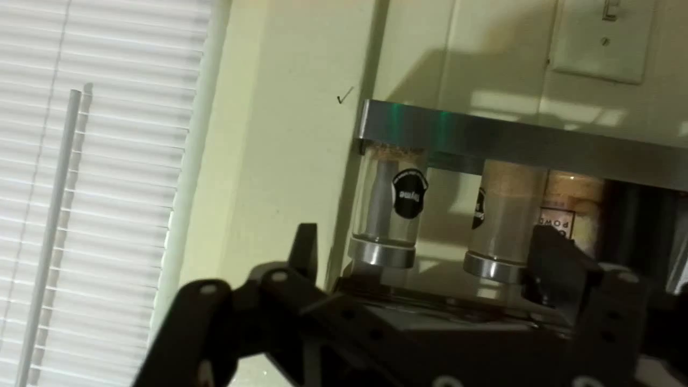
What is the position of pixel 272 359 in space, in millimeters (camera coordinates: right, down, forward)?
(-22, 48, 115)

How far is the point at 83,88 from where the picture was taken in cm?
43.6

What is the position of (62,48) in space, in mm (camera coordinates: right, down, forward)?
(-316, -163, 439)

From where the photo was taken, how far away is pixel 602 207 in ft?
0.892

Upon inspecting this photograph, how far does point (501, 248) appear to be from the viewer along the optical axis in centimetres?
27.9

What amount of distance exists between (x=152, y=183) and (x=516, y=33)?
0.385m

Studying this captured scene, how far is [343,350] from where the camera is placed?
0.083 m

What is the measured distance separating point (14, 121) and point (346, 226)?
0.400 m

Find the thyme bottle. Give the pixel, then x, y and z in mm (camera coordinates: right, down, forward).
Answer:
(389, 199), at (28, 3, 252)

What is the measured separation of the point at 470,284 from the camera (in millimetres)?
323

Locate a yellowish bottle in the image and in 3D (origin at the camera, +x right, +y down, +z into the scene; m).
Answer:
[578, 195], at (0.160, 0.000, 0.274)

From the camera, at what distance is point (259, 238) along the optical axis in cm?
31.5

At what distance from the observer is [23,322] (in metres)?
0.430

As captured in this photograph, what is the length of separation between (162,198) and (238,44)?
193 mm

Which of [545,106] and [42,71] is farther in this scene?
[42,71]

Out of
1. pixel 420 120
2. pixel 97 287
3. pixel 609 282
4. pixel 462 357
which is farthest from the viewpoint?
pixel 97 287

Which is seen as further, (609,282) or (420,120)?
(420,120)

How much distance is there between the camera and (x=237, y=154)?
1.461 ft

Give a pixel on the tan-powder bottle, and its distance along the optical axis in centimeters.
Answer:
[503,214], 27.9 centimeters

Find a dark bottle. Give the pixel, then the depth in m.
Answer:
[639,220], 0.261 m

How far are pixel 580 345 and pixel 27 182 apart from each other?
21.10 inches
